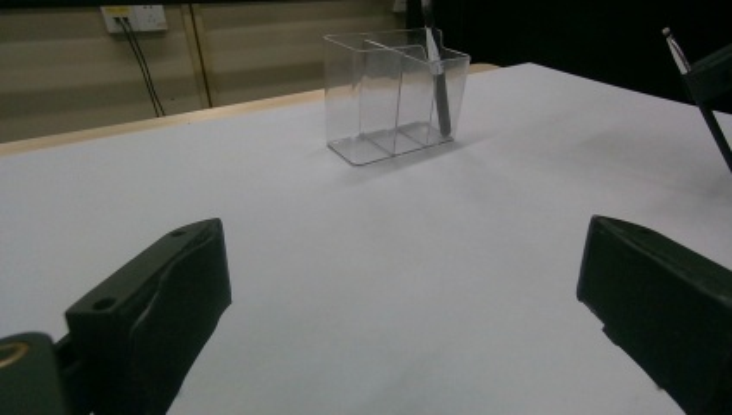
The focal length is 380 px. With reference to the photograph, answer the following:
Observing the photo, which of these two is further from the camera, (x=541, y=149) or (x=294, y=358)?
(x=541, y=149)

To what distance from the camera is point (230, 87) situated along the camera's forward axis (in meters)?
1.479

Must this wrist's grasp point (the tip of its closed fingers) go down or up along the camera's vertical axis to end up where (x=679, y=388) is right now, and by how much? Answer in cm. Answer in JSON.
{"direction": "down", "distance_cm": 2.4}

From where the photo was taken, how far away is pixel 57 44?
1.096 meters

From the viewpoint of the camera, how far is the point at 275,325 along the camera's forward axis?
0.644 ft

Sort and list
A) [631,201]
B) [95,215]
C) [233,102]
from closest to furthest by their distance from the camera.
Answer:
[95,215], [631,201], [233,102]

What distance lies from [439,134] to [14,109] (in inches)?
53.29

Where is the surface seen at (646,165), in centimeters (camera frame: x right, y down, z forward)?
(27.6, -4.2, 36.6)

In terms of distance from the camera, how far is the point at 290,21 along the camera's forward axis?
148.5 cm

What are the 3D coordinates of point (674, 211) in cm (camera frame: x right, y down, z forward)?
(25.0, 0.3, 30.1)

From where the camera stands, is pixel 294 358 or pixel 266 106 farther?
pixel 266 106

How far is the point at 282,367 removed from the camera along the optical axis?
17.7 centimetres

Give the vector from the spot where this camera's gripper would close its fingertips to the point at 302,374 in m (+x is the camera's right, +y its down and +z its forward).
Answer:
(-0.039, 0.070, 0.061)

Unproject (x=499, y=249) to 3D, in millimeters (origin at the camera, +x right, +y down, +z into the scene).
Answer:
(90, 28, 254)

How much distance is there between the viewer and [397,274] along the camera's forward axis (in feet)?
0.757

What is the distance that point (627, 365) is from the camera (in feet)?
0.604

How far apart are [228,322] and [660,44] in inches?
44.85

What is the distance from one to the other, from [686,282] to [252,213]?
0.254 metres

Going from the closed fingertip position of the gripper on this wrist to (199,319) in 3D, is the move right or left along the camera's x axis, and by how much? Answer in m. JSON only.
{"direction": "left", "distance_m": 0.046}

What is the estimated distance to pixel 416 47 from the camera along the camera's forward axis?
0.308 metres

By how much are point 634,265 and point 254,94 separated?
5.375ft

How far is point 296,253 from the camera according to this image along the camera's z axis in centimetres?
24.3

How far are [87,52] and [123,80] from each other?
118 mm

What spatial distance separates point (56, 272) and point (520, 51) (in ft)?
4.557

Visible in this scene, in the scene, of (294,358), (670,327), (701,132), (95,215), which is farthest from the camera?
(701,132)

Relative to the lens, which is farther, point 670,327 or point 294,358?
point 294,358

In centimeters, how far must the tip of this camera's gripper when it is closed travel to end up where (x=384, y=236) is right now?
14.8
